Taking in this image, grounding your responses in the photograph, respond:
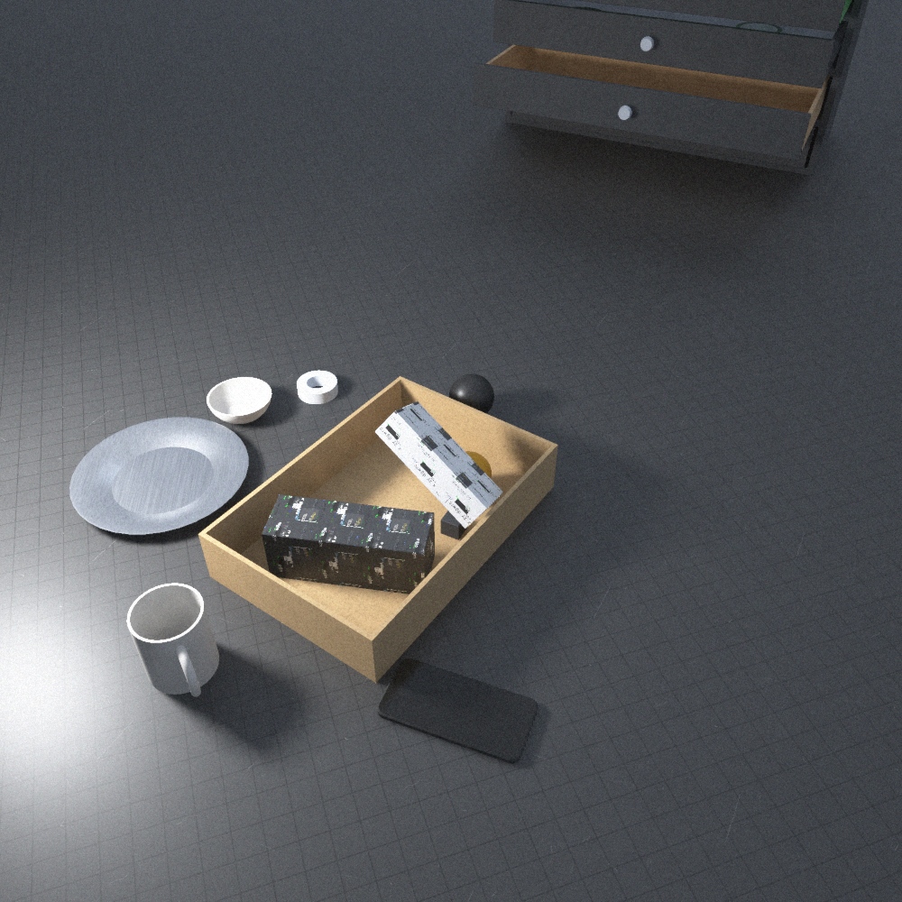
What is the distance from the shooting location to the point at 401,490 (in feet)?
3.807

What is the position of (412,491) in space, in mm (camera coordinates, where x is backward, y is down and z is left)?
(-1159, 54, 52)

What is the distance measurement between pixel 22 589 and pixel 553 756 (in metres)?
0.655

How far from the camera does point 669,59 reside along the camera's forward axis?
5.853 feet

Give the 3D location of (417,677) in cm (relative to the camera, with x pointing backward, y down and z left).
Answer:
(-93.2, 24.5, 3.7)

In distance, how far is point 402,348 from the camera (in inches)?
55.86

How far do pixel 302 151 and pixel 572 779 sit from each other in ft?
5.375

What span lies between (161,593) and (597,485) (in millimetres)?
575

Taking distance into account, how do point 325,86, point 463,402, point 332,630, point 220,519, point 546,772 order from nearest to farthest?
point 546,772
point 332,630
point 220,519
point 463,402
point 325,86

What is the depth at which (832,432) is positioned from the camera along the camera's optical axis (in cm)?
125.6

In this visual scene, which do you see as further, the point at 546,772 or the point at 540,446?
the point at 540,446

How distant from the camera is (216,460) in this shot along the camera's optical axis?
1.200 metres

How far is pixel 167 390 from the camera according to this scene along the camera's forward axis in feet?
4.376

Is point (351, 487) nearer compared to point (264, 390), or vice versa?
point (351, 487)

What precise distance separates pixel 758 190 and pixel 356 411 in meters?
1.178

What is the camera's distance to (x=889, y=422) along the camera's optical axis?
1.273 metres

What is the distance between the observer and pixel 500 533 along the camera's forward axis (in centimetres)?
107.2
